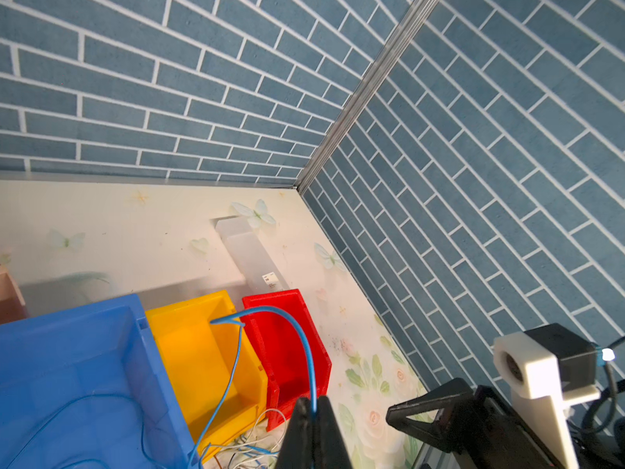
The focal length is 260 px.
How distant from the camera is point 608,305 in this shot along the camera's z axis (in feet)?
1.521

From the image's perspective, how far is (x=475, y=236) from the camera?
0.585 metres

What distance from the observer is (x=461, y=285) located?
61.4 centimetres

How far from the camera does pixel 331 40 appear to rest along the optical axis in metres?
0.555

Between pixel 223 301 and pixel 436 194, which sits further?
pixel 436 194

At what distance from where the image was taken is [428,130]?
62.5cm

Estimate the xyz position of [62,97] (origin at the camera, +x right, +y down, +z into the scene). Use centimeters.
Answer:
(-35.6, -18.3, 38.7)

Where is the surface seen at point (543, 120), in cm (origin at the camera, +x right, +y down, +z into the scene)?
(42.4, -19.3, 49.6)

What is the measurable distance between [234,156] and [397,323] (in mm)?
599

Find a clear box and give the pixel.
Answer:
[246, 252]

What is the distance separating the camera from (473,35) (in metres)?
0.553

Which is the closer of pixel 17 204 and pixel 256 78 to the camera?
pixel 17 204

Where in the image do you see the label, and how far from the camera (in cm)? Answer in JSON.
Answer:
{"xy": [270, 279], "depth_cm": 53.0}

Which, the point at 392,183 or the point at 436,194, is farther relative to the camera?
the point at 392,183

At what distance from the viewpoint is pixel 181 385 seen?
352 mm

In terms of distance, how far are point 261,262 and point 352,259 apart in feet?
1.108

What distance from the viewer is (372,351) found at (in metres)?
0.612

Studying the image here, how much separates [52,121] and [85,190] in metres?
0.099

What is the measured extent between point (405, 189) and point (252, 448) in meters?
0.594
